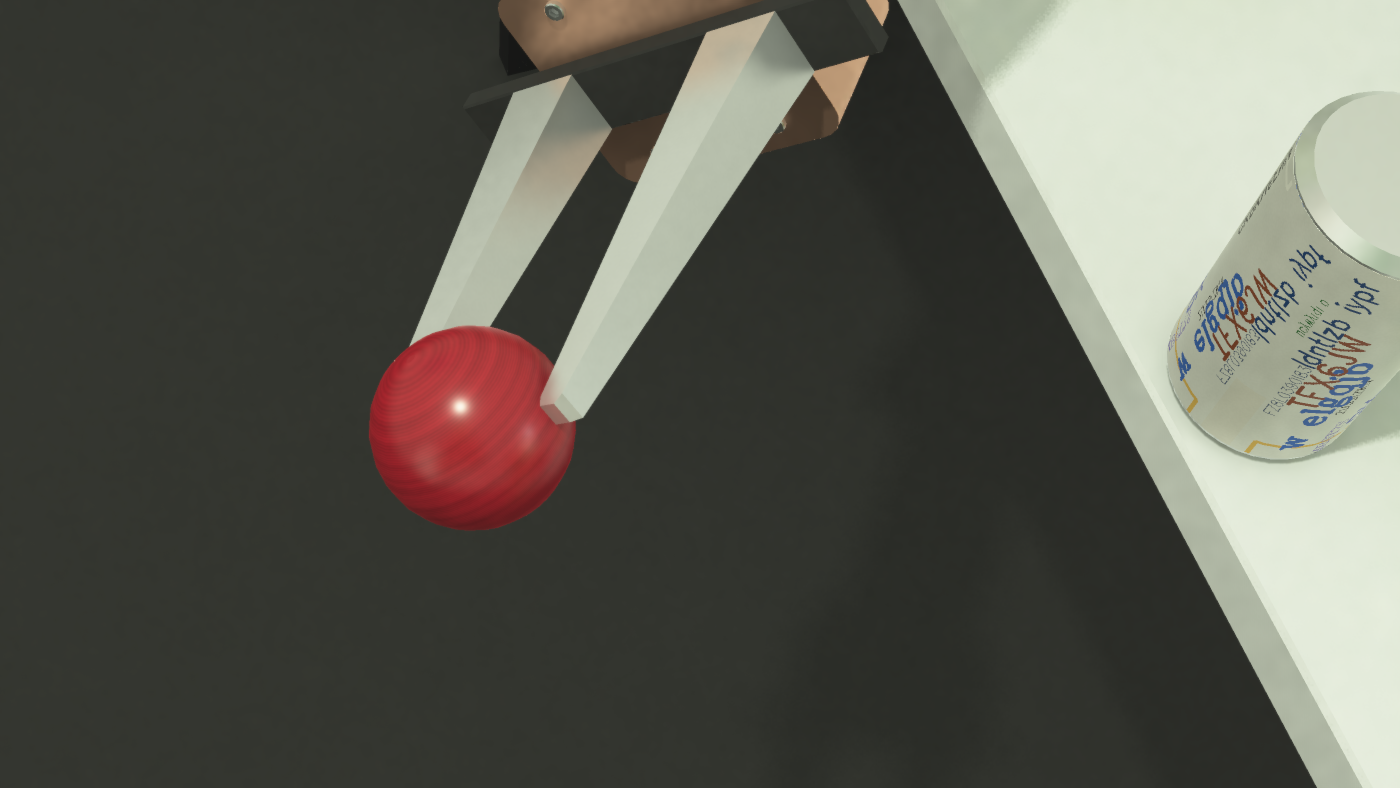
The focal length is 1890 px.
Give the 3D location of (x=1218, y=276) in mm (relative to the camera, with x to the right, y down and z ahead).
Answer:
(164, -37, 599)

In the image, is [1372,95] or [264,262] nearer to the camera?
[1372,95]

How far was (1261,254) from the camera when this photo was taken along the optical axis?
565 mm

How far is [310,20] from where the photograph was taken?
4.656 ft

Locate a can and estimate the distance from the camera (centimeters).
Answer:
(1302,293), 55.4 centimeters

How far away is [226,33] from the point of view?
1405 millimetres

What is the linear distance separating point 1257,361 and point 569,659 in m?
0.69

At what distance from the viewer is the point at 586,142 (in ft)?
1.44

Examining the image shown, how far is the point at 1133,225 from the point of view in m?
0.67

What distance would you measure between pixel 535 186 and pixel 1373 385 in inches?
11.79

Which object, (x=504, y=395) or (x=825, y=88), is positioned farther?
(x=825, y=88)

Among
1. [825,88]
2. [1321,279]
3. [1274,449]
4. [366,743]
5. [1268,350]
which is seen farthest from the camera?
[366,743]

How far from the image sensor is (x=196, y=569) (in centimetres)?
121.0

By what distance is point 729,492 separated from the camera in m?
1.27

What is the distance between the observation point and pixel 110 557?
120.7 centimetres

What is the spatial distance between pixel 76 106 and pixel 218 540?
1.182 feet

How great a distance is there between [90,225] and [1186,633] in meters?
0.80

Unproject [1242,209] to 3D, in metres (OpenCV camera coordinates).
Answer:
(0.195, -0.066, 0.680)
